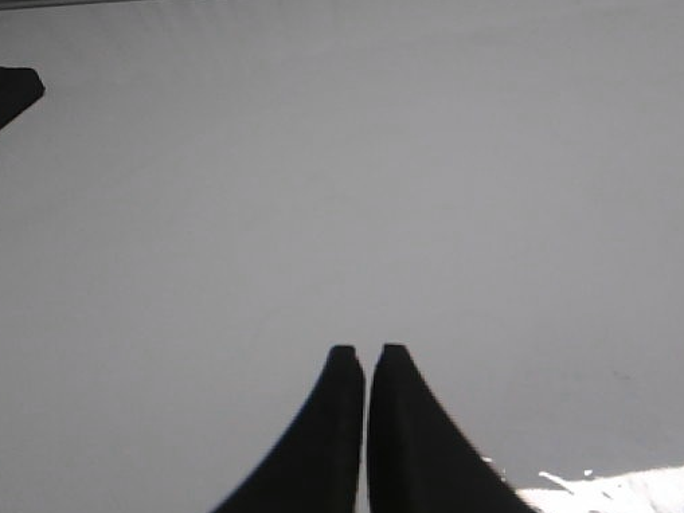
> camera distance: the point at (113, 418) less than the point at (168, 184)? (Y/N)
Y
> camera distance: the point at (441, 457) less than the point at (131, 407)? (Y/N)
Y
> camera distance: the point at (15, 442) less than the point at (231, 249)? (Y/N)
Y
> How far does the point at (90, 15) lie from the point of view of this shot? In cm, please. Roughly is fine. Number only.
76
